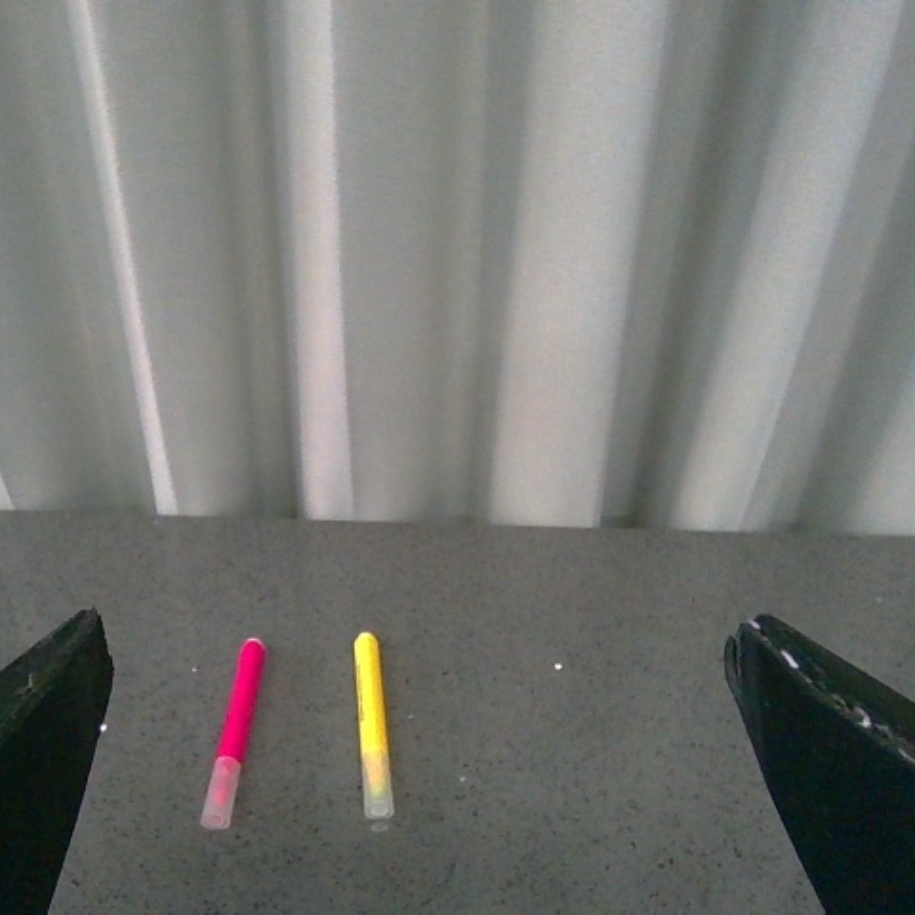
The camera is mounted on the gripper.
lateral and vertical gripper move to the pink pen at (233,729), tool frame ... Left by 0.07 metres and down by 0.28 metres.
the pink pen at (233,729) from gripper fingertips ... 0.37 metres.
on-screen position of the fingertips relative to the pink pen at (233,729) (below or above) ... Above.
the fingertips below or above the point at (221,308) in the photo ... Below.
